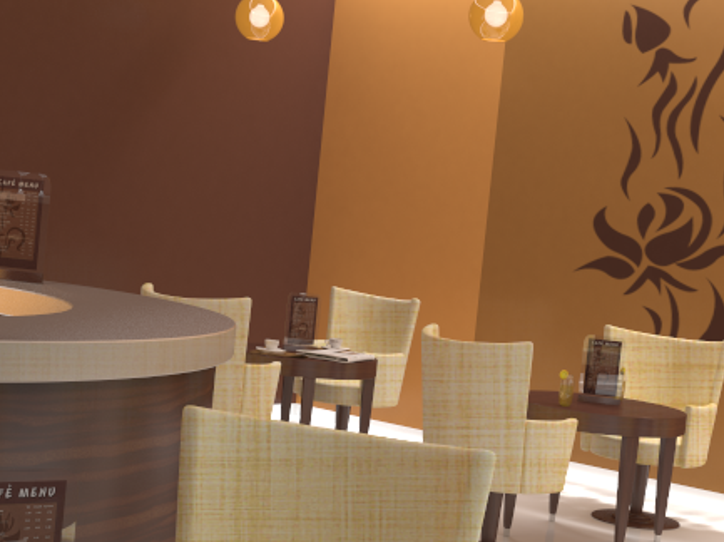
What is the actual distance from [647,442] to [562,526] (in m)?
0.62

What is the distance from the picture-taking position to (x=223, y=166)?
9887mm

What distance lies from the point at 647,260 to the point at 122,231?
10.6 feet

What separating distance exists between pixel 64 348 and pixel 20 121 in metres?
5.05

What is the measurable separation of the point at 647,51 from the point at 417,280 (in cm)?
222

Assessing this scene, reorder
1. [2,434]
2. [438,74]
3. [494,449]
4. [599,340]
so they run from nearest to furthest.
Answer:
[2,434] → [494,449] → [599,340] → [438,74]

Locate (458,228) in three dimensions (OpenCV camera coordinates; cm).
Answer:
(64, -28, 978)

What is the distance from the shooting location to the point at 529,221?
9412 mm

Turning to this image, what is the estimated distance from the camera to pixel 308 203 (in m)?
10.6

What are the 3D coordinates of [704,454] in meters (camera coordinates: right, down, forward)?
(1.82, 0.97, 7.76)

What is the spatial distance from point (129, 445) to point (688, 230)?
5409mm

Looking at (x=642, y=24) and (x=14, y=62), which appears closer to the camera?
(x=14, y=62)

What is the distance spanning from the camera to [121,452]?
392 cm

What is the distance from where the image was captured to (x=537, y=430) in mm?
6383

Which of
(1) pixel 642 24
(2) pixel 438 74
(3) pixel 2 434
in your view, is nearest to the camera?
(3) pixel 2 434

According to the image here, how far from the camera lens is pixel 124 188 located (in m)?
9.21

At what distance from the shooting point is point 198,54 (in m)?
9.60

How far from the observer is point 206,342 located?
4206mm

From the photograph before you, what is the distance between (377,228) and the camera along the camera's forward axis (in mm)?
10237

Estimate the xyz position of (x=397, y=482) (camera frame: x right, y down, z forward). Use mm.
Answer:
(79, 472, 3297)

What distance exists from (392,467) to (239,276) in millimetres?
6867

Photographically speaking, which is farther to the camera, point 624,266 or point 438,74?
point 438,74

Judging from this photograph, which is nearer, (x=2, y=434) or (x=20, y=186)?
(x=2, y=434)
